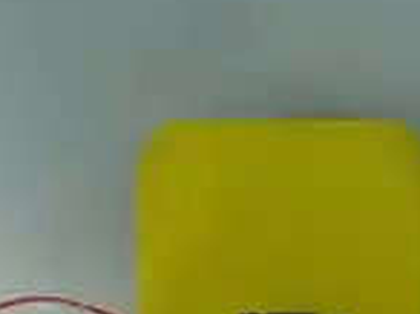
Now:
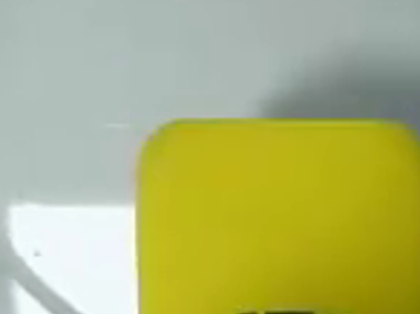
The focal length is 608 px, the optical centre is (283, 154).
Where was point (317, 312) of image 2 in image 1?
moved
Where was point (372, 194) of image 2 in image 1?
moved
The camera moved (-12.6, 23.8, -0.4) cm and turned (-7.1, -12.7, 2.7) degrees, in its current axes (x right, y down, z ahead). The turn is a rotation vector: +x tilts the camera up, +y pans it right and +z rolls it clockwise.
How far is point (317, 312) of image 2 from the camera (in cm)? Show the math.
Match in image 1: it moved, so can't triangulate
Depth ~ 8.8 cm
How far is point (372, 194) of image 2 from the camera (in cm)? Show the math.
Match in image 1: it moved, so can't triangulate
Depth ~ 9.1 cm
